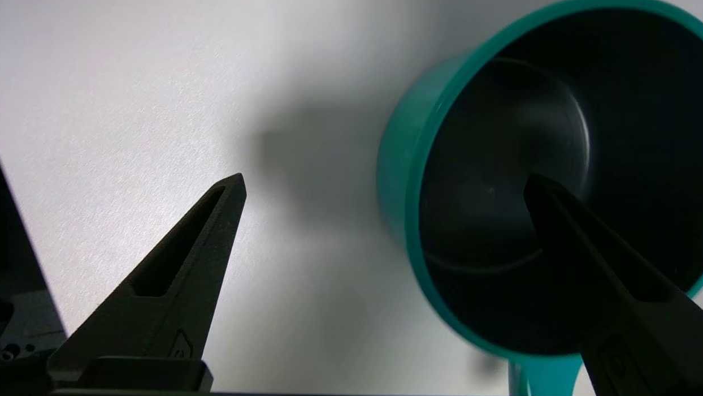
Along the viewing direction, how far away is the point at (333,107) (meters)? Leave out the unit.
0.166
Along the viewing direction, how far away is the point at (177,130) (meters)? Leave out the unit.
0.156
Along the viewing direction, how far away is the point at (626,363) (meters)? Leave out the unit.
0.076
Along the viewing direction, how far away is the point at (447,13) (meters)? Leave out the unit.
0.166
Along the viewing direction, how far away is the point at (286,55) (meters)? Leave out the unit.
0.158
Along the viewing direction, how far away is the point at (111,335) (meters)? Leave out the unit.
0.068
